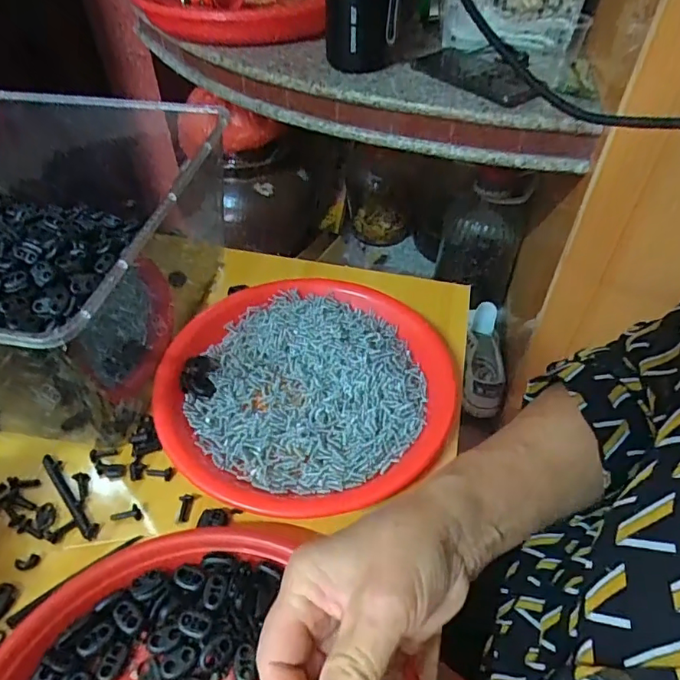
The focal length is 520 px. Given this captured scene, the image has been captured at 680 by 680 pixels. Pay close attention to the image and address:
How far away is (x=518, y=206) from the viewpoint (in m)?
1.004

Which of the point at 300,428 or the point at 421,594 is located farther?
the point at 300,428

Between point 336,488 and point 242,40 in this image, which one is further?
point 242,40

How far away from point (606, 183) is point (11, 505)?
68.0cm

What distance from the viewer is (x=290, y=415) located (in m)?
0.397

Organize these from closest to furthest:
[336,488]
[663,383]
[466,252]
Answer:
[663,383] < [336,488] < [466,252]

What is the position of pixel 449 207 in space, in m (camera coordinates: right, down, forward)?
(0.268, -0.324, 1.271)

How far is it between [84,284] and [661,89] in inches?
24.06

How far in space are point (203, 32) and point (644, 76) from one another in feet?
1.773

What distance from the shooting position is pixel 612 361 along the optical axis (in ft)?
1.139

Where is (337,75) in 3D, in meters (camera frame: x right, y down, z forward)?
(-0.003, -0.330, 0.651)

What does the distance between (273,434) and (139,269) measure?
0.204m

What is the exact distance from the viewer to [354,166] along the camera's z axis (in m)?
1.167

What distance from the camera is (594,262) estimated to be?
2.310 ft

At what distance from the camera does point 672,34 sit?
0.517 meters

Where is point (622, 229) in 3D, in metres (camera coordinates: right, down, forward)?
(0.357, -0.140, 0.660)

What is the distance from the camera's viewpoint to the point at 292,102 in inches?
27.00

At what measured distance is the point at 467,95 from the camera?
635 millimetres

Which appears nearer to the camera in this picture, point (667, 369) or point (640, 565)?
point (640, 565)

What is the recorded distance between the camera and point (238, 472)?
0.370 m

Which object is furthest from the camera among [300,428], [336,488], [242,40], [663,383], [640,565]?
[242,40]

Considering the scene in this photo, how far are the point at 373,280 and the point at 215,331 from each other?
17.5 centimetres

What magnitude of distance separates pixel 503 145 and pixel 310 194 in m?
0.728
